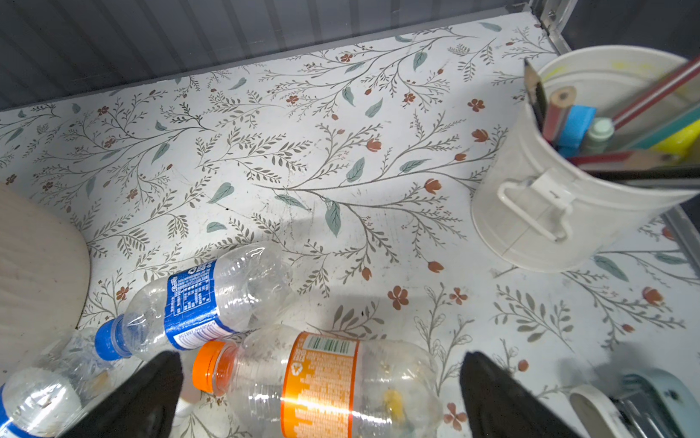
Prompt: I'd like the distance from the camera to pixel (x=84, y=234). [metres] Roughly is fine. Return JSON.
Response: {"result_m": 0.30}

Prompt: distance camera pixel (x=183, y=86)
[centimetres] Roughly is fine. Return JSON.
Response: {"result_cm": 39}

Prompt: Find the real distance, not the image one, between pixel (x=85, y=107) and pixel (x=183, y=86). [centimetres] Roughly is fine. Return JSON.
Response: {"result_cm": 17}

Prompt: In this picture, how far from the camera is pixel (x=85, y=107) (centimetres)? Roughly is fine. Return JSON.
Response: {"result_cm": 40}

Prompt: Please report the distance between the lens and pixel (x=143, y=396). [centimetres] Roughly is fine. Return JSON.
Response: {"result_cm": 7}

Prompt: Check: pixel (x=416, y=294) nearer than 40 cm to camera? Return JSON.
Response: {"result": true}

